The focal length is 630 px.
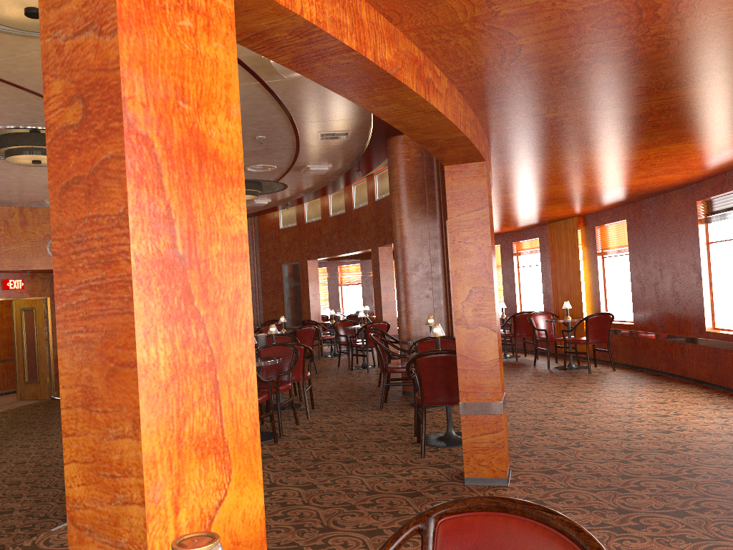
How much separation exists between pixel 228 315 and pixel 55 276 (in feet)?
1.24

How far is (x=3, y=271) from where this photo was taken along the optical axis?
1112 cm

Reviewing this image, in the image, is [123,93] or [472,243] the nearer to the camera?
[123,93]

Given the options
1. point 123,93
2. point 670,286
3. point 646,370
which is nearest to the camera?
point 123,93

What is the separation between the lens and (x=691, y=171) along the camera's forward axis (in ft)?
20.3

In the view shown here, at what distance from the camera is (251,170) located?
945 cm

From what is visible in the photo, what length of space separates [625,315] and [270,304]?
8.12 m

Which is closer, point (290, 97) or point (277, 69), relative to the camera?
point (277, 69)

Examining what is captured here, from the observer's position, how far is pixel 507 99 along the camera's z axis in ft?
11.2

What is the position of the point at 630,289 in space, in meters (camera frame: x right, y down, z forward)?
(3.69, 0.08, 8.85)

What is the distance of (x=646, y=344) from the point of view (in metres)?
8.38

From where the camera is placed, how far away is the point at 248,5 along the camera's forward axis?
5.58 feet

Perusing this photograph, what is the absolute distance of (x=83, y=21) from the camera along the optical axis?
4.28 feet

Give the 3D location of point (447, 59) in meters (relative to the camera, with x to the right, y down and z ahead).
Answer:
(0.35, -0.97, 2.74)

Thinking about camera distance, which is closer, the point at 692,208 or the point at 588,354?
the point at 692,208

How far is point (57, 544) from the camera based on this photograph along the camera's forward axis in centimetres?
347

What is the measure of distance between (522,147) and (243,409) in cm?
368

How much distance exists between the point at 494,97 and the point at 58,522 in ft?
15.0

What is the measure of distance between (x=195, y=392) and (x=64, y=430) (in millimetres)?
300

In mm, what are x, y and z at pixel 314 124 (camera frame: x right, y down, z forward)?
(-587, -1796, 7181)

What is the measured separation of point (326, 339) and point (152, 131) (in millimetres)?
11708

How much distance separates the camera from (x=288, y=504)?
3900mm

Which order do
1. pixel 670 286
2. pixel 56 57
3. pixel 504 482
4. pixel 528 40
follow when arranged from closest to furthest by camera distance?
pixel 56 57 → pixel 528 40 → pixel 504 482 → pixel 670 286
